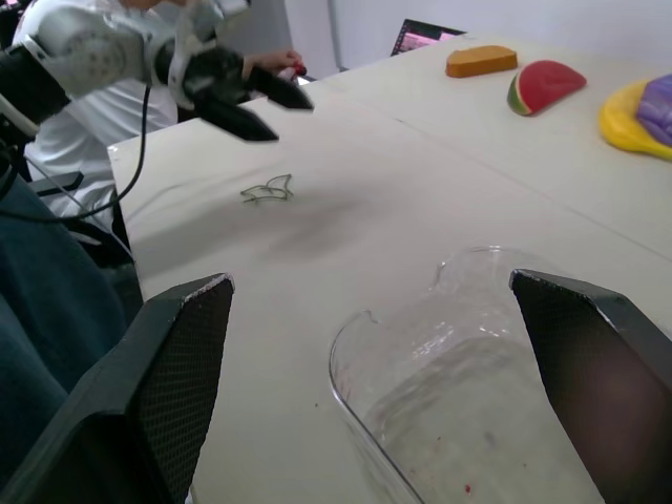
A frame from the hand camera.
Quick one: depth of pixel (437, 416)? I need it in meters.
approximately 0.252 m
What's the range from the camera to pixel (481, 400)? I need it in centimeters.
approximately 25.6 cm
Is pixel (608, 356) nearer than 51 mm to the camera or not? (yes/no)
no
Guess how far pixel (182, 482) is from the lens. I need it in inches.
approximately 2.6 in
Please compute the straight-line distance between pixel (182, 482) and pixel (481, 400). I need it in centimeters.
approximately 22.9 cm
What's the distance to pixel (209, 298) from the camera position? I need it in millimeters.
approximately 86 mm
